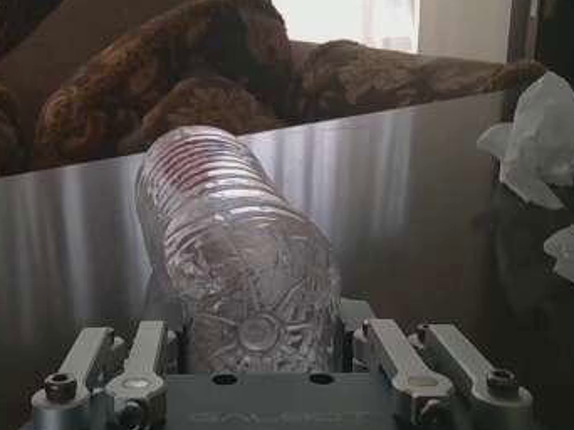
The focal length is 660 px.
Q1. How far off is the point at x=62, y=26 from whoever took this picture?
A1. 156.6 centimetres.

Q2. How far off is the point at x=433, y=24 from whoever took this picture?
A2. 247.2 centimetres.

Q3. How far off is the point at x=98, y=225 from whoever took this picture?
A3. 34.1 centimetres.

Q4. How far off is the point at x=42, y=24 from whoever took this picture?
A4. 155.8 centimetres.

Q5. How far off is the point at x=74, y=185 from whoever took this picture?
A5. 40.7 centimetres.

Q6. How far off is the point at x=551, y=89 from whoever took this picture?
A6. 37.7 centimetres.

Q7. From where this photo was taken, how far away is the point at x=564, y=150?
A7. 39.3 centimetres.

Q8. How far from the point at x=42, y=24 is the point at x=551, y=89?
A8. 145.8 centimetres.

